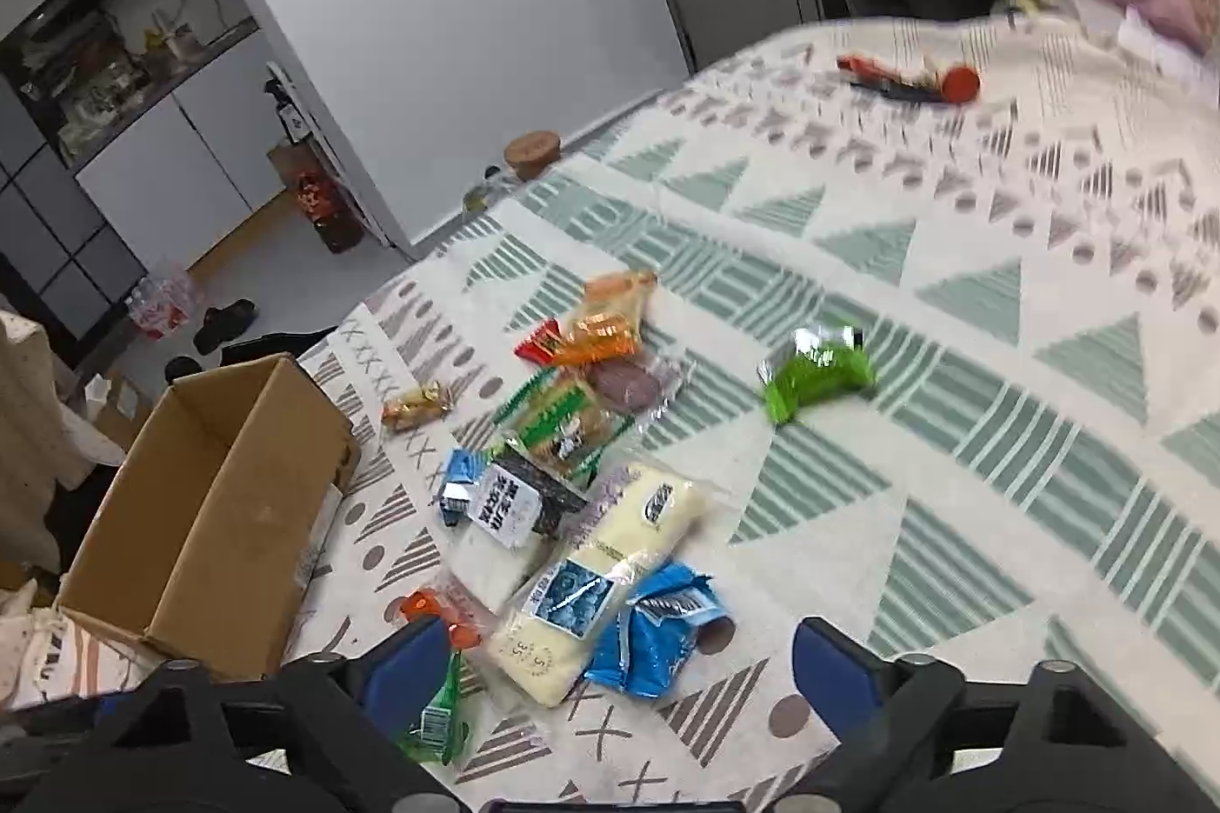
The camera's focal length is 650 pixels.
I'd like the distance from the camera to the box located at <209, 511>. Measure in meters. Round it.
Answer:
about 0.30 meters
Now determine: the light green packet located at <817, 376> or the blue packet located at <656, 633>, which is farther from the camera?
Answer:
the light green packet
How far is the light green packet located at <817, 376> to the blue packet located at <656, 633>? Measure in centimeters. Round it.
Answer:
about 15 centimeters
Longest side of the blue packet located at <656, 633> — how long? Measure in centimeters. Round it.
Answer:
about 6 centimeters
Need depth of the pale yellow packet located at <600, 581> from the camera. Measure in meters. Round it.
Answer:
about 0.27 meters
